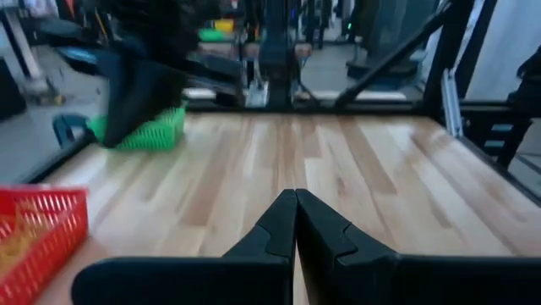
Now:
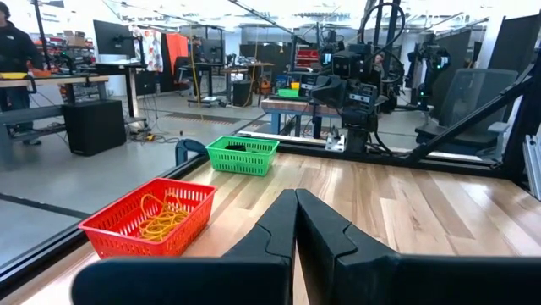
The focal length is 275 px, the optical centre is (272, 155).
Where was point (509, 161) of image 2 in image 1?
[428, 97]
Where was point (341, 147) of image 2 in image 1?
[263, 101]
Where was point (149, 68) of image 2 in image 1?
[36, 11]
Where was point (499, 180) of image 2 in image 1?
[419, 117]
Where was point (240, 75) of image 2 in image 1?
hidden
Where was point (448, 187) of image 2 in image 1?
[373, 133]
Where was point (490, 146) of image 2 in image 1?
[411, 74]
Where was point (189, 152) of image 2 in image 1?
[74, 129]
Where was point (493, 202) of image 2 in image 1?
[413, 143]
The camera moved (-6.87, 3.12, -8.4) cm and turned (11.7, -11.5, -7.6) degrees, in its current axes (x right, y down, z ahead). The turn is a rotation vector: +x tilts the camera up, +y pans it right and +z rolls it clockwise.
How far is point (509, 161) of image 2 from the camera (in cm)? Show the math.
Same point in image 1: (428, 97)
Lens distortion: small
With the camera's turn undone = (428, 97) rotated by (-11.7, 11.5, 7.6) degrees = (512, 177)
Parallax in y = 177 - 161 = 16 px
Pixels from centre = 177 - 155 = 22 px
Depth = (focal length * move down - pixels from centre * move ahead) / parallax = (275 * 3.12 - 22 * (-8.4)) / 16 = (858 - (-184.8)) / 16 = 1042.8 / 16 = 65.2 cm
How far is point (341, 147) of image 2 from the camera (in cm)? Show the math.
Same point in image 1: (263, 101)
Lens distortion: small
With the camera's turn undone = (263, 101) rotated by (-11.7, 11.5, 7.6) degrees = (322, 160)
Parallax in x = 322 - 341 = -19 px
Pixels from centre = 322 - 272 = 50 px
Depth = (focal length * move right - pixels from centre * move ahead) / parallax = (275 * (-6.87) - 50 * (-8.4)) / (-19) = (-1889.25 - (-420)) / (-19) = -1469.25 / (-19) = 77.3 cm
